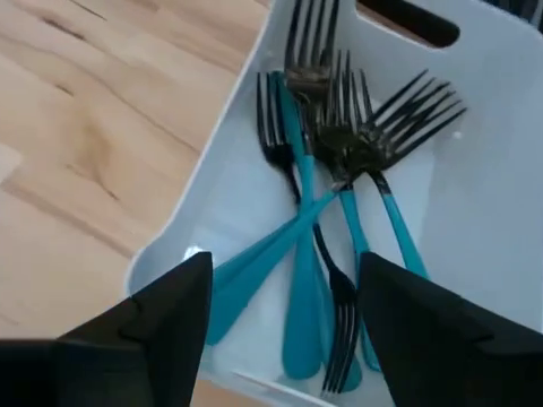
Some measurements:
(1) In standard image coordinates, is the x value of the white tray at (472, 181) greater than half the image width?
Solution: yes
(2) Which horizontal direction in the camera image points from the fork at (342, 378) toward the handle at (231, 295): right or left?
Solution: left
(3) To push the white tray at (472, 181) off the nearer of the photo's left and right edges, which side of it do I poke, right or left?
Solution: left
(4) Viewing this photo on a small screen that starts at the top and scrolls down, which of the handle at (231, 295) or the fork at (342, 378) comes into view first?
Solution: the handle
